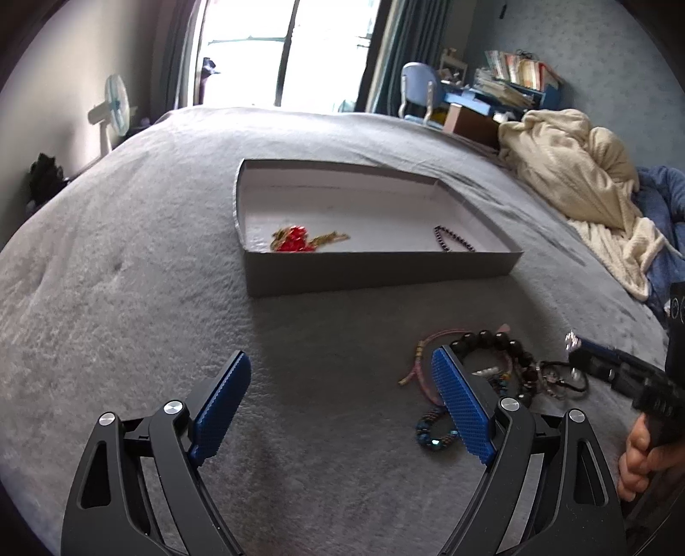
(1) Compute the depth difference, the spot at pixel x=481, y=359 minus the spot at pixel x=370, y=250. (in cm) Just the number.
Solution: -7.3
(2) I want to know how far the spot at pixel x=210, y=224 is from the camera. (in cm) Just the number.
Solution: 22.2
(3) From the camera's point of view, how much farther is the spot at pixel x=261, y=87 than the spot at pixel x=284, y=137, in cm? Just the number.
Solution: 152.2
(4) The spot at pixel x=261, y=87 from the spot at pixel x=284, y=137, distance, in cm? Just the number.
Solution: 234.5
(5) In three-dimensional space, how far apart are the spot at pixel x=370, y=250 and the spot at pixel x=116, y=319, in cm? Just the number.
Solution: 21.6
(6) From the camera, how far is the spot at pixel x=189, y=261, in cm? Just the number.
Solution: 18.1
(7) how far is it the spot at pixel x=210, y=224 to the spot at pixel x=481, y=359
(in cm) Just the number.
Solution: 25.7
